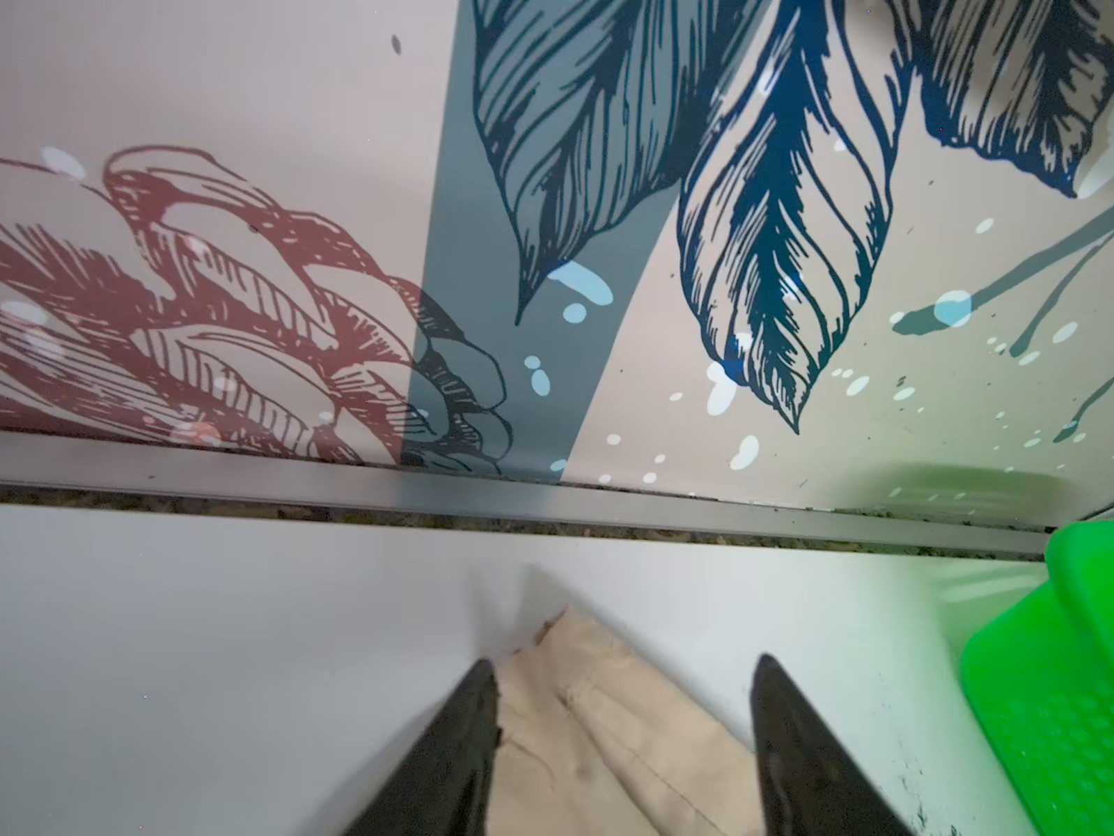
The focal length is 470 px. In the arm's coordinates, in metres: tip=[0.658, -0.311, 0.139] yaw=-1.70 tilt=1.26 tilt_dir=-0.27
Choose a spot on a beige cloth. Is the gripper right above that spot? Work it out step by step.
Beige cloth: pixel (613, 759)
Where the gripper would land: (487, 777)
Offset right in the image ≈ 0.049 m
Offset up in the image ≈ 0.008 m
Image right, in the arm's axes = (cos(yaw), sin(yaw)) = (cos(-1.70), sin(-1.70)) = (-0.129, -0.992)
Image up, in the arm's axes = (-sin(yaw), cos(yaw)) = (0.992, -0.129)
Move = offset right · image right + offset up · image up = 0.049 · (-0.129, -0.992) + 0.008 · (0.992, -0.129) = (0.002, -0.050) m
Target = tip + move = (0.658, -0.311) + (0.002, -0.050) = (0.660, -0.361) m
Length of the move = √(0.002² + (-0.050)²) = 0.050 m
Lined up (within 0.02 m)? 0.050 ≥ 0.02, so no
